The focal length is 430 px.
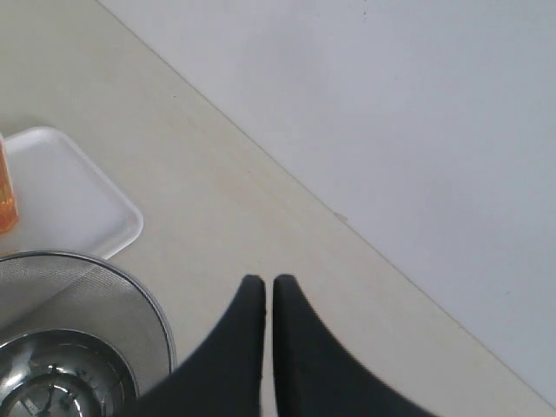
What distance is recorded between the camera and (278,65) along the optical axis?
563 mm

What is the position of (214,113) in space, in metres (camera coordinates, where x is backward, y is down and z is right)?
(-0.675, -0.121, -0.098)

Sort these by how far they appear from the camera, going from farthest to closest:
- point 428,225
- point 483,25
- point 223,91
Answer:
1. point 223,91
2. point 428,225
3. point 483,25

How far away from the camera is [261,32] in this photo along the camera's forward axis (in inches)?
21.75

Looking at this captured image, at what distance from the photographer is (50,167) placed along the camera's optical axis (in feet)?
1.723

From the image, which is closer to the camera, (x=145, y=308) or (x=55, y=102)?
(x=145, y=308)

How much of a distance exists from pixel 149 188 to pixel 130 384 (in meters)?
0.252

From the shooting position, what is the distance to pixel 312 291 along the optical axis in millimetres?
552

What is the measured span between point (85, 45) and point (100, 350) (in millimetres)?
481

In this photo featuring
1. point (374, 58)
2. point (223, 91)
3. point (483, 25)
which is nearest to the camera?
point (483, 25)

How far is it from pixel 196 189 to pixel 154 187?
0.055 meters

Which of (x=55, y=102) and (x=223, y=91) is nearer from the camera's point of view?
(x=55, y=102)

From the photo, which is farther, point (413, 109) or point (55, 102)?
point (55, 102)

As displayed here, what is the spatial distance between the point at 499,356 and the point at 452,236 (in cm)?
19.8

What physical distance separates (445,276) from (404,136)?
207 mm

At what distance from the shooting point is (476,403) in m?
0.541

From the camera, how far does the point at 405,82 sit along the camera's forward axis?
0.470m

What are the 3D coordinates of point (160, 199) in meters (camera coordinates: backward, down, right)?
(-0.551, 0.012, -0.150)

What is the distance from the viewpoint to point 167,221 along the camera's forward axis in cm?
53.7

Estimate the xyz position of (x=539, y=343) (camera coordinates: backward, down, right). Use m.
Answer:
(-0.540, 0.192, 0.328)

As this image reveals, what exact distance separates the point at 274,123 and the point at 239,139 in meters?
0.069

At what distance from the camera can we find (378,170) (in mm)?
552

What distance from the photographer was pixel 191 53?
2.140 feet
